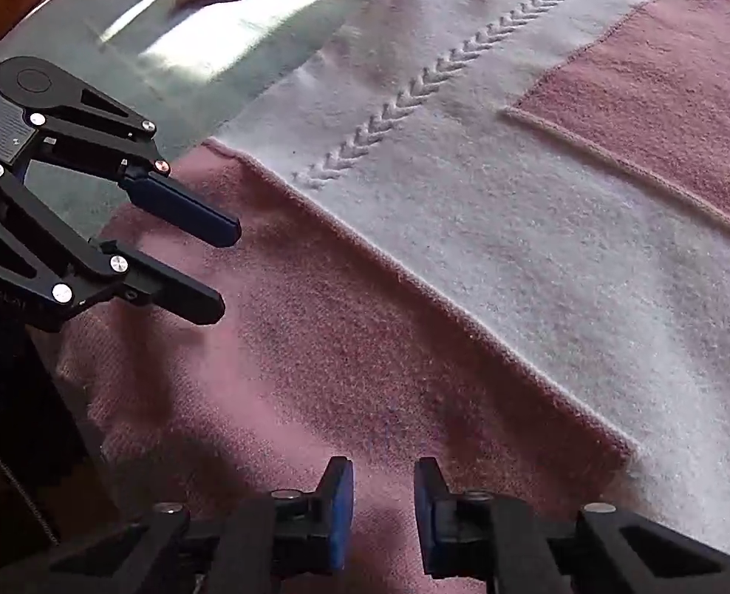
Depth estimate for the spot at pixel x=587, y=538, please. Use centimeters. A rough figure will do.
8 cm
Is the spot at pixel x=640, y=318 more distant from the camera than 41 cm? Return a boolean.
false
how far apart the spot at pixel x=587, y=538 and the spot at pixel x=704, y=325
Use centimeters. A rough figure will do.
12 cm
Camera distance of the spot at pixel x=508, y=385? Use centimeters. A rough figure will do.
18 cm
